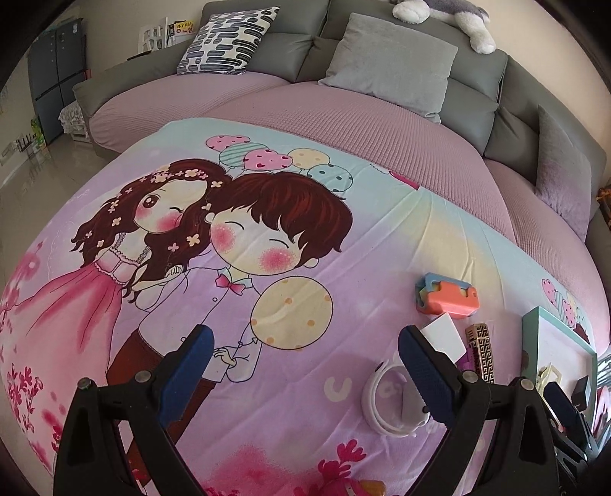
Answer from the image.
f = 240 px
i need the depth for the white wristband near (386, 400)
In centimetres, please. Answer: About 14.9 cm.
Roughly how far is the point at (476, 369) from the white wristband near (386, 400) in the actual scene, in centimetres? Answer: About 9.7 cm.
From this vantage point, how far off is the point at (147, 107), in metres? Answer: About 0.488 m.
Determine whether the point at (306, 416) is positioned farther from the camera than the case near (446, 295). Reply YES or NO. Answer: NO.
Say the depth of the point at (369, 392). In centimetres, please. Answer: About 14.3 cm.
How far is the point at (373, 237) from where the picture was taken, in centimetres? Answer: About 23.2 cm.
